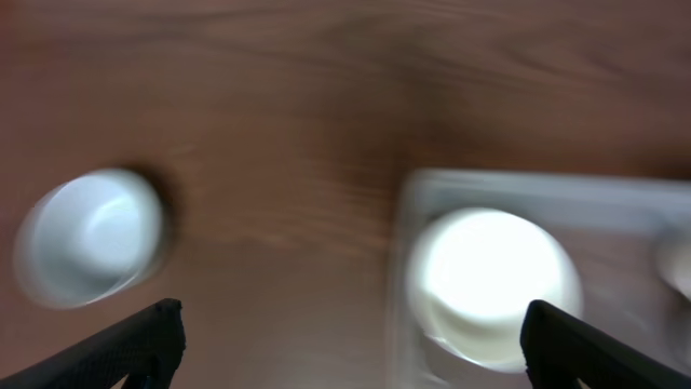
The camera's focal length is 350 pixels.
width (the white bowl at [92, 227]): 16.5 centimeters
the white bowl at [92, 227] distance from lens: 36.7 centimeters
